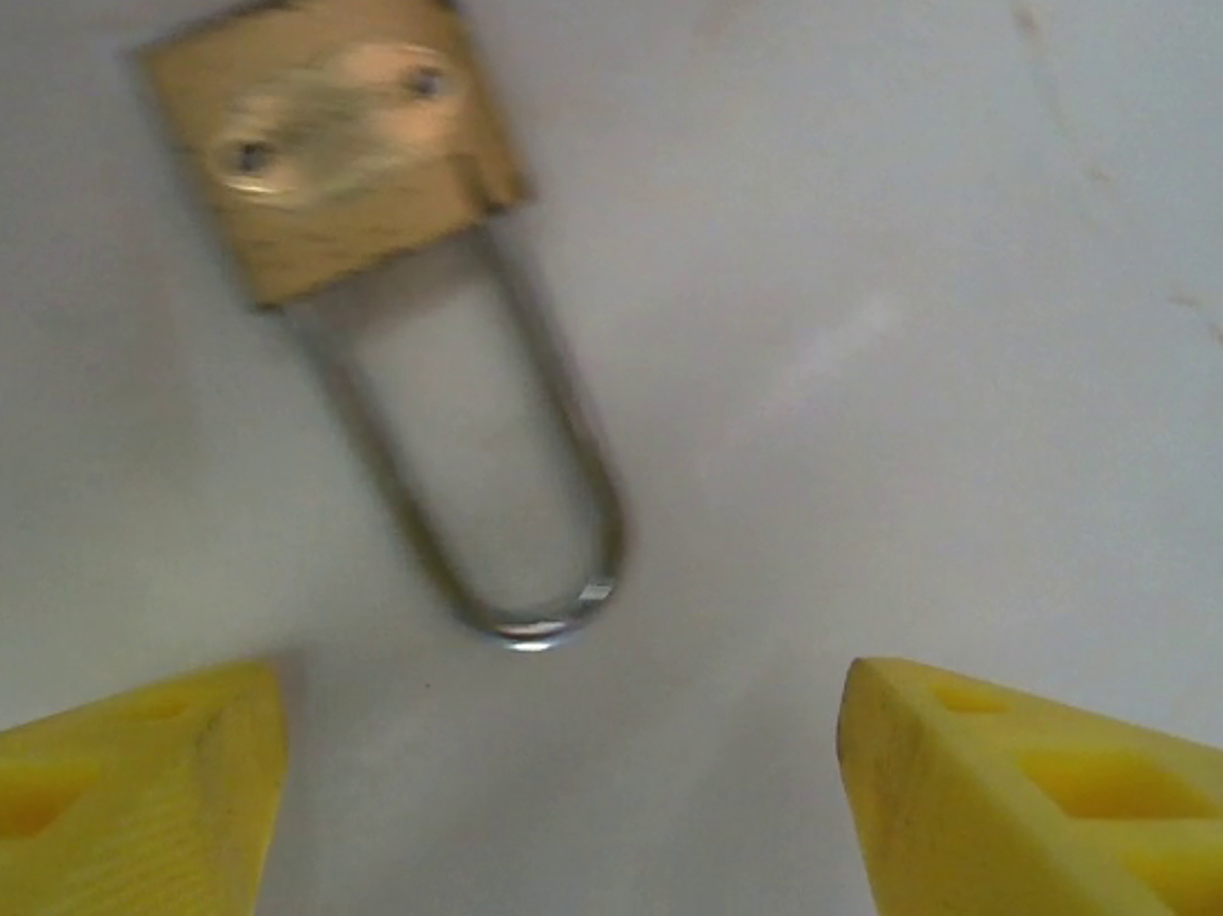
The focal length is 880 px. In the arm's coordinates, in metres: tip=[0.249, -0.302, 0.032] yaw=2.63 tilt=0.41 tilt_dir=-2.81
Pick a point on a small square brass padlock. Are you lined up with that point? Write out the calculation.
Small square brass padlock: pixel (335, 125)
Where the gripper would land: (529, 650)
Offset right in the picture ~ -0.020 m
Offset up in the picture ~ 0.060 m
Picture right, in the arm's axes = (cos(yaw), sin(yaw)) = (cos(2.63), sin(2.63)) = (-0.872, 0.490)
Picture up, in the arm's axes = (-sin(yaw), cos(yaw)) = (-0.490, -0.872)
Move = offset right * picture right + offset up * picture up = -0.020 * (-0.872, 0.490) + 0.060 * (-0.490, -0.872) = (-0.012, -0.062) m
New position = tip + move = (0.249, -0.302) + (-0.012, -0.062) = (0.237, -0.364) m
Length of the move = sqrt((-0.012)**2 + (-0.062)**2) = 0.063 m
Lined up (within 0.02 m)? 0.063 >= 0.02, so no
